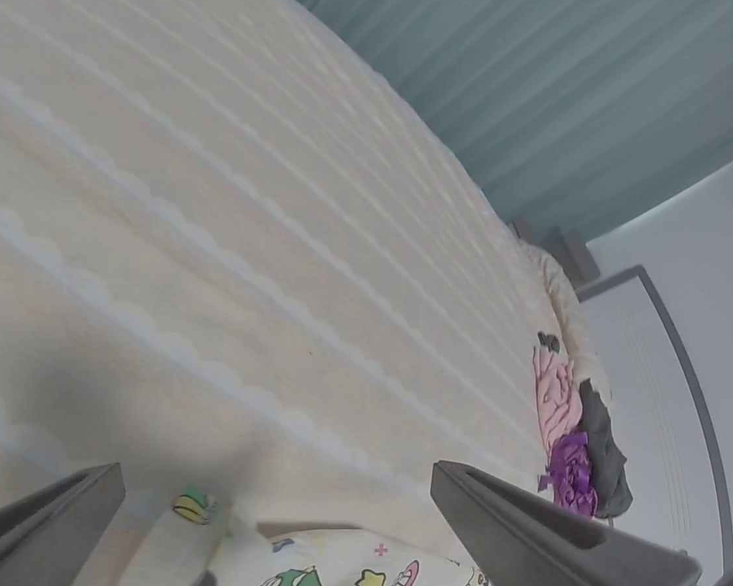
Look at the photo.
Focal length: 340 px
distance camera to the point at (480,320) - 562 mm
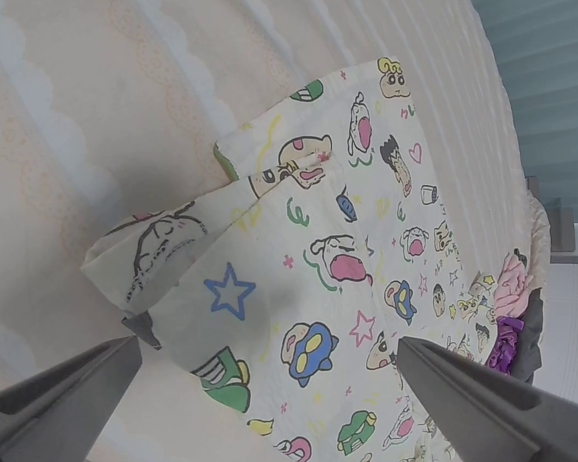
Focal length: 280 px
distance camera to the point at (20,170) - 84 mm
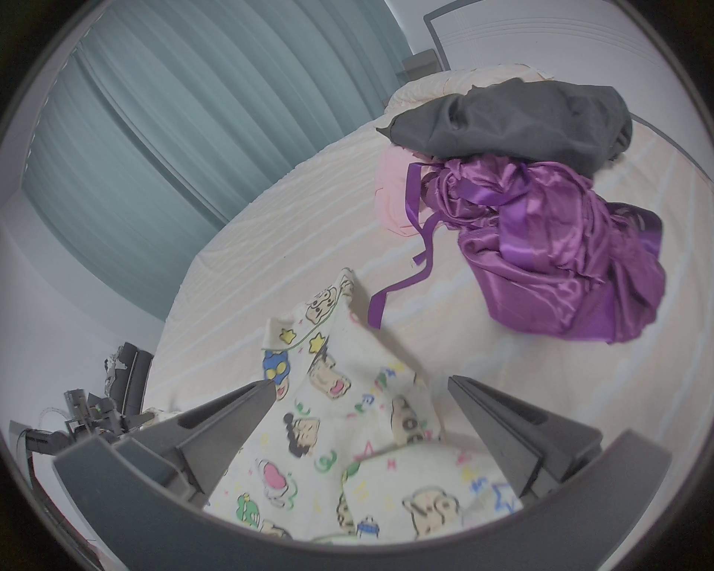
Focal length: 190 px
distance camera to the point at (318,140) - 1025 mm
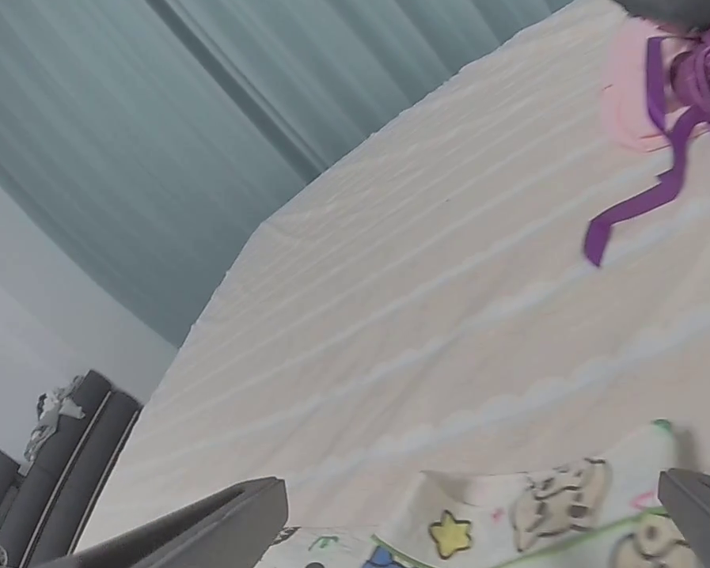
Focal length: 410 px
distance camera to the point at (354,104) - 1441 mm
